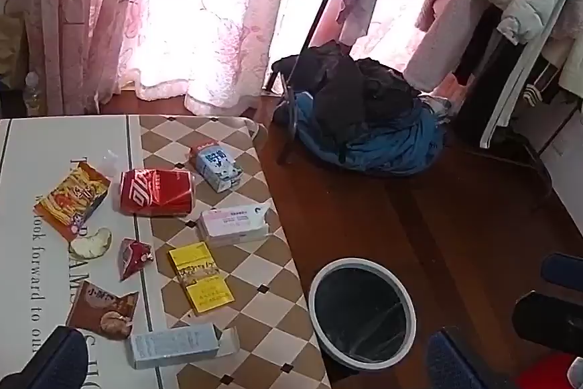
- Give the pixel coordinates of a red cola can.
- column 157, row 190
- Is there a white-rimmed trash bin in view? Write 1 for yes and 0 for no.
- 1
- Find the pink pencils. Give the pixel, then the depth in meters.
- I can't tell, because I don't see any pink pencils.
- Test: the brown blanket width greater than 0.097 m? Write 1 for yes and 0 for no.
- I don't see a brown blanket.
